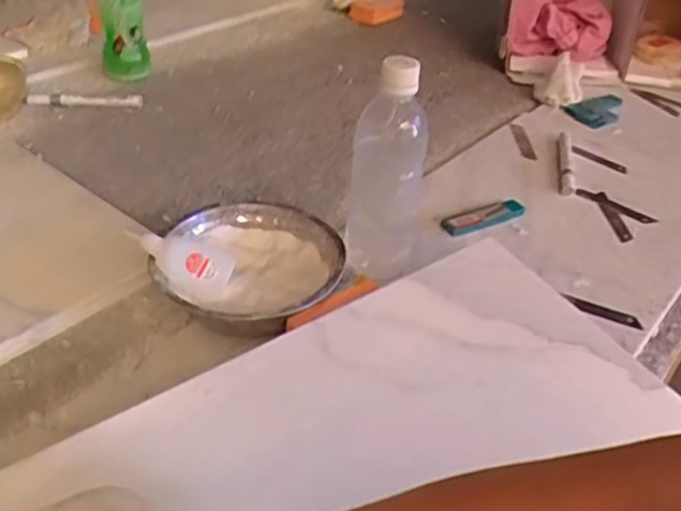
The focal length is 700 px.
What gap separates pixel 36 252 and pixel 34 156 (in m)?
0.198

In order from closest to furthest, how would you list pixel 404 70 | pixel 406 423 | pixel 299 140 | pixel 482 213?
1. pixel 406 423
2. pixel 404 70
3. pixel 482 213
4. pixel 299 140

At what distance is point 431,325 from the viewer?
568 mm

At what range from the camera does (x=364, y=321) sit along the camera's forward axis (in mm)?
552

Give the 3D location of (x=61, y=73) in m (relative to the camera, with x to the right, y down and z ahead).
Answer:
(-0.388, -0.253, 0.969)

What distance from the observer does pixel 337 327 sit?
541mm

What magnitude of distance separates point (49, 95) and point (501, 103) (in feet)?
2.085

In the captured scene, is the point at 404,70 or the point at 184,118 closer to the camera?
the point at 404,70

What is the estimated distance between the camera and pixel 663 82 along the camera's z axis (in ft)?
3.650

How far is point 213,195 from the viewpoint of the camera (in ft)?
2.554

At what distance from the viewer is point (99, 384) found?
1.781 ft

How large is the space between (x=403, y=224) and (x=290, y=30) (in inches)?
26.04

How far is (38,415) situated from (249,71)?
690 millimetres

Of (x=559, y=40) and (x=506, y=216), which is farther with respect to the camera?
(x=559, y=40)

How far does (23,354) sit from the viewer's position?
567mm

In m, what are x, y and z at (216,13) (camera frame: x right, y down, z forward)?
(-0.274, -0.532, 1.534)

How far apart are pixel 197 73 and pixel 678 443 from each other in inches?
35.61

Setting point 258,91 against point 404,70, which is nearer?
point 404,70

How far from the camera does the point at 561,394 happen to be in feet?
1.783

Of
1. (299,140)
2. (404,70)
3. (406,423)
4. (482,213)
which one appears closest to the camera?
(406,423)

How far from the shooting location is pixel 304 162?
0.857 metres

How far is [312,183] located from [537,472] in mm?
549

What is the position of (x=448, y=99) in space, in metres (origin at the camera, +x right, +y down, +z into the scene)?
(0.154, -0.222, 0.991)
